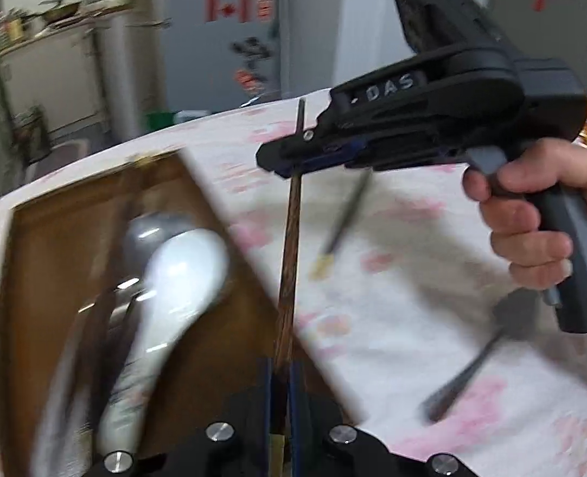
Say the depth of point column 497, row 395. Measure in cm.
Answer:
About 16.5 centimeters
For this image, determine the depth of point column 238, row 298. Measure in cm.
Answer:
About 19.4 centimeters
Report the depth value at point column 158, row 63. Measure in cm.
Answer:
About 81.9 centimeters
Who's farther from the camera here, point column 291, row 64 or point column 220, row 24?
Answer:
Point column 291, row 64
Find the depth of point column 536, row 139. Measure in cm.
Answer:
About 12.9 centimeters
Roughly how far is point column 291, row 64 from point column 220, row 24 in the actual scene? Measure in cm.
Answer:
About 28.3 centimeters
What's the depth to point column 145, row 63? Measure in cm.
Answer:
About 91.0 centimeters
